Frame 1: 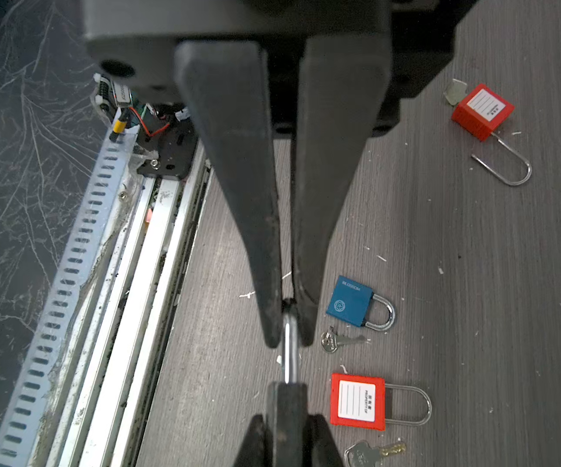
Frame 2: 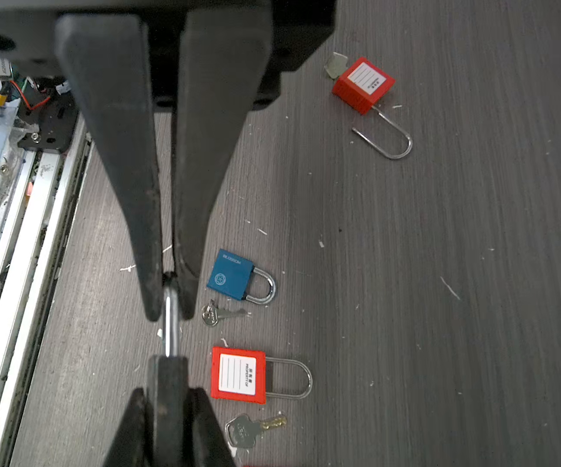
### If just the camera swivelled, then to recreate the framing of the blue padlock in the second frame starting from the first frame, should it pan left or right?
right

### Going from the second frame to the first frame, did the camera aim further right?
no

